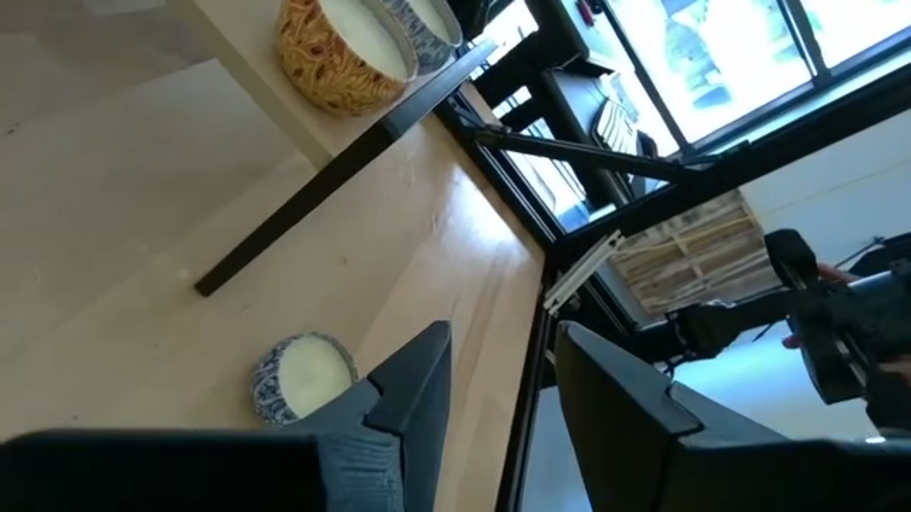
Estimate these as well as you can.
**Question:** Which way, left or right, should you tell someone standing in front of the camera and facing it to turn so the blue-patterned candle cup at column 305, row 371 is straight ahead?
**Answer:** Right.

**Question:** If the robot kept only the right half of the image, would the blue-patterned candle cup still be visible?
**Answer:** No.

